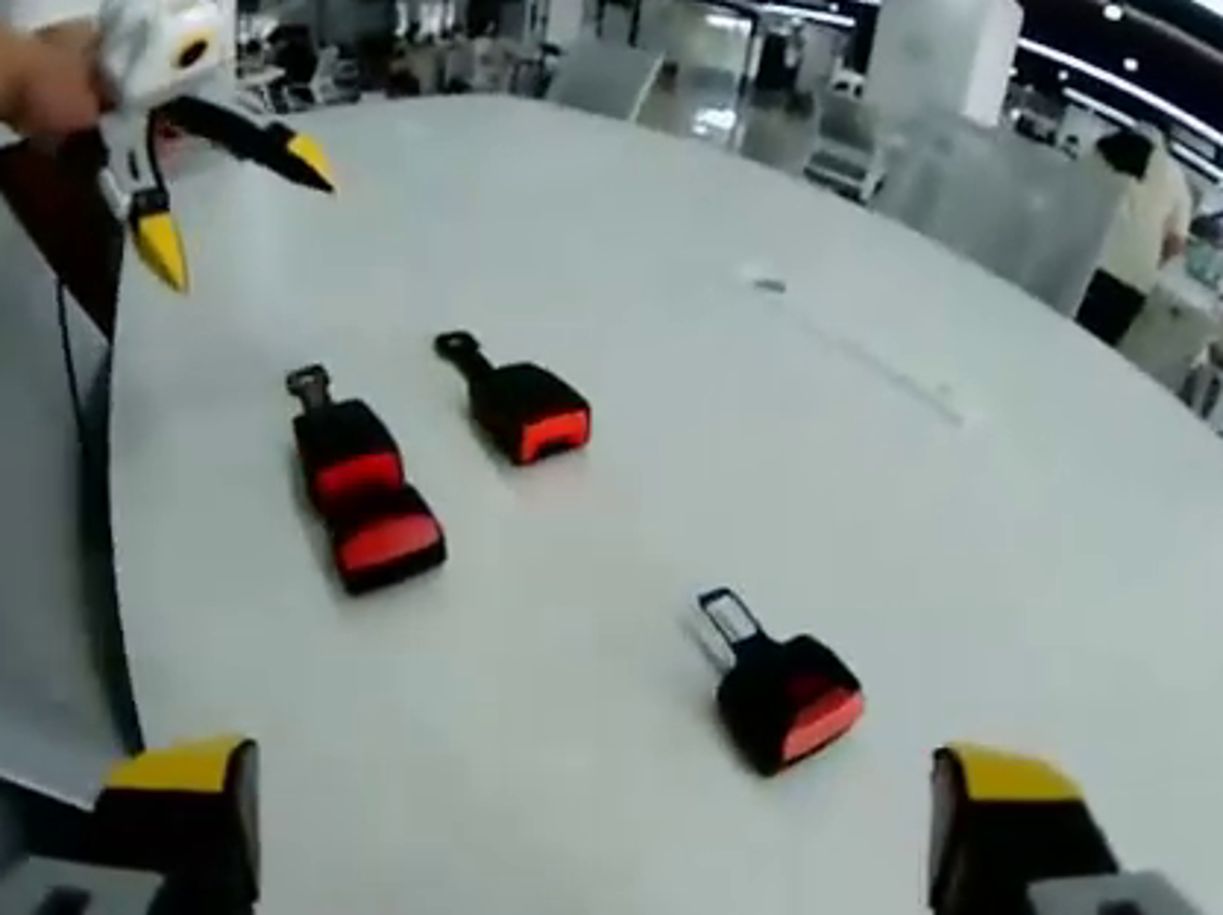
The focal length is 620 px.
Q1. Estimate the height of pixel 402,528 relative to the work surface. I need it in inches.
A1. 1.2

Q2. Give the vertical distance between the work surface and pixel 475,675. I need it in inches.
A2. 0.0

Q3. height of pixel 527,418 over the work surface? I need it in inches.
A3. 1.0

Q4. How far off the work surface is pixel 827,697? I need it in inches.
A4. 1.3

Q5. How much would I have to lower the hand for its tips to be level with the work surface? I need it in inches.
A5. 3.9

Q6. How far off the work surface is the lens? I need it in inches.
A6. 8.9

